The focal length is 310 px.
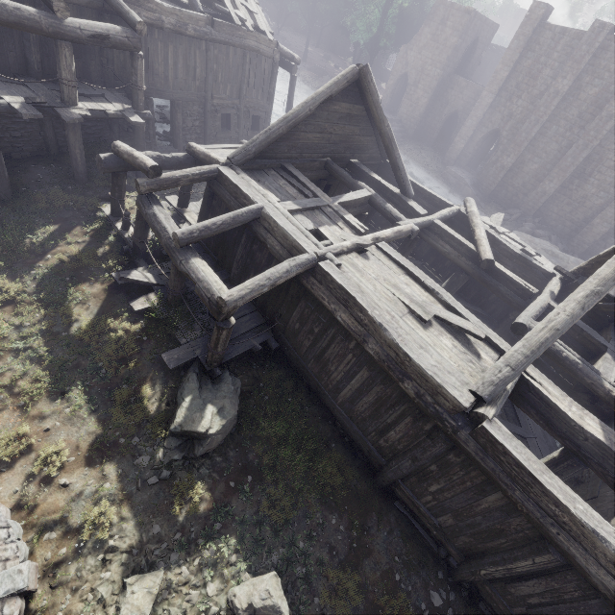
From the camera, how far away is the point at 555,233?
26984 millimetres

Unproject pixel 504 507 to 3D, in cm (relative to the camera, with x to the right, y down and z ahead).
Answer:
(369, 375, 575)

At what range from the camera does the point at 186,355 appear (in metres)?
8.16

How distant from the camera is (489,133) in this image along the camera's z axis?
28812 mm

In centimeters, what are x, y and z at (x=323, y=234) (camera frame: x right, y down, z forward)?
(45, -206, 872)

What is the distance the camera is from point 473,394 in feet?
20.3

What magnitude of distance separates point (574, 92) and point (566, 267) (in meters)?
14.5

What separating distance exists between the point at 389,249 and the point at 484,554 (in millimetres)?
7378

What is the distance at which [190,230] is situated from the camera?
7.38 m

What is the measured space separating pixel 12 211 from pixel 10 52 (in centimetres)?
514

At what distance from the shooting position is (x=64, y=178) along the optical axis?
37.4ft

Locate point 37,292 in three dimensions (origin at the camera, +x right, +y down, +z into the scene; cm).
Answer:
(-738, -41, 842)

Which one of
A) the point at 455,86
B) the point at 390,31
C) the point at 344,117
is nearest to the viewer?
the point at 344,117

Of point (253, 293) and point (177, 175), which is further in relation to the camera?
point (177, 175)

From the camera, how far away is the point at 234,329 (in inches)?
356

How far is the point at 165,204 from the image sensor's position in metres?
12.7

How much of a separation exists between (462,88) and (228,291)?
118 ft

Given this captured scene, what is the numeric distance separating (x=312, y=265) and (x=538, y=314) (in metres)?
7.09

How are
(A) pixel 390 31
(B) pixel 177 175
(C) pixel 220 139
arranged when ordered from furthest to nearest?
(A) pixel 390 31
(C) pixel 220 139
(B) pixel 177 175

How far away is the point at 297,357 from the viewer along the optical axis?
352 inches

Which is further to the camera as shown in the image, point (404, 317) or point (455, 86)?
point (455, 86)

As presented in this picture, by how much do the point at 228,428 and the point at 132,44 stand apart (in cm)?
1269

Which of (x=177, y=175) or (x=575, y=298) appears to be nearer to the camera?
(x=575, y=298)
